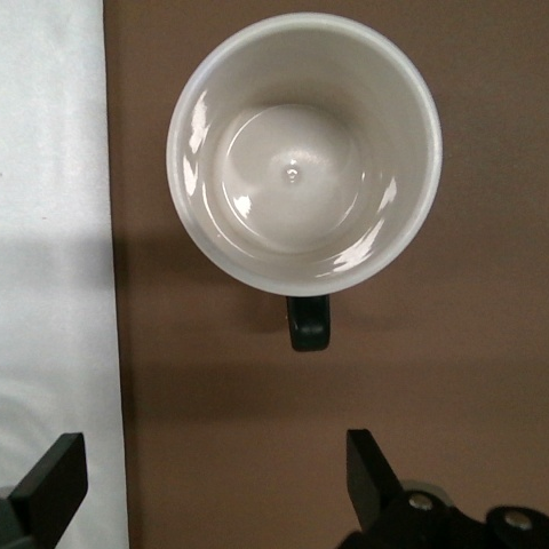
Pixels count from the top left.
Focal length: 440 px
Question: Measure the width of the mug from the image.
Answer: The mug: about 0.095 m.

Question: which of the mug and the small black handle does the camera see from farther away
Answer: The mug, it's more distant.

